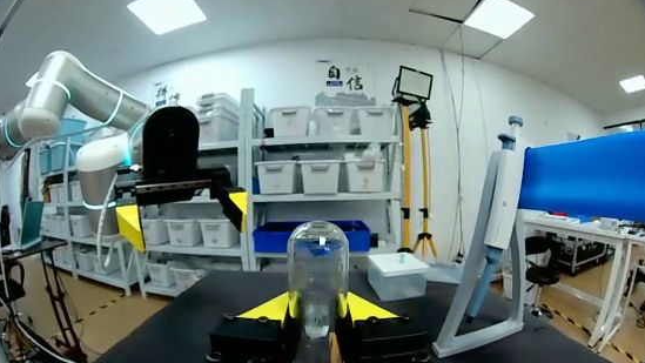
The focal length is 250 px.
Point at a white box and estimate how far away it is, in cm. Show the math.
Position in the image: (318, 172)
Edge pixels: (302, 176), (338, 176)
Span in pixels = 338 - 302 = 36 px
Physical span ≈ 25.1 cm
Depth = focal length × physical span / span in pixels = 250 × 25.1 / 36 = 174.3 cm
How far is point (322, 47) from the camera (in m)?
2.254
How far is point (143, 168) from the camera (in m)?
0.222
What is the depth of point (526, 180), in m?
0.193
